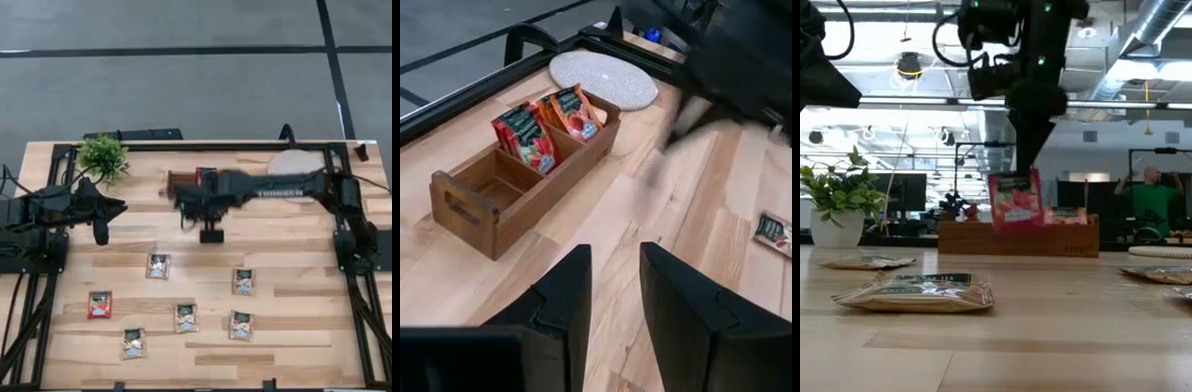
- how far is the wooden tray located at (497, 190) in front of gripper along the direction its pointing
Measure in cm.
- around 26.3 cm
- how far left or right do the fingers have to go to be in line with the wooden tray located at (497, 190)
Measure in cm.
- 10.6 cm left
